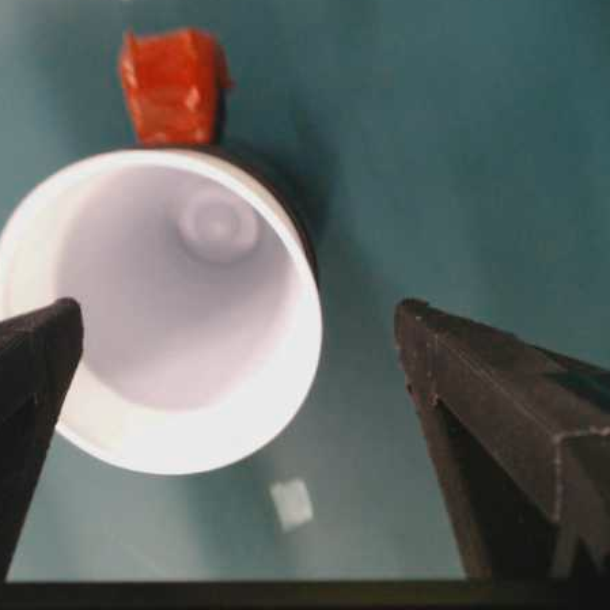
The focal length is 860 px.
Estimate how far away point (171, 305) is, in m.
0.263
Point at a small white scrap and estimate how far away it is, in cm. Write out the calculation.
Pixel: (290, 495)
Opposite edges: (286, 483), (299, 525)
Size in the image = sqrt((299 - 286)**2 + (525 - 483)**2) = 44 px
Physical size ~ 1.7 cm
Depth = focal length * physical size / size in the image = 860 * 1.7 / 44 = 33.2 cm
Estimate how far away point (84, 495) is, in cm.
31.2
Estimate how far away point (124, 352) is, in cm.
24.3
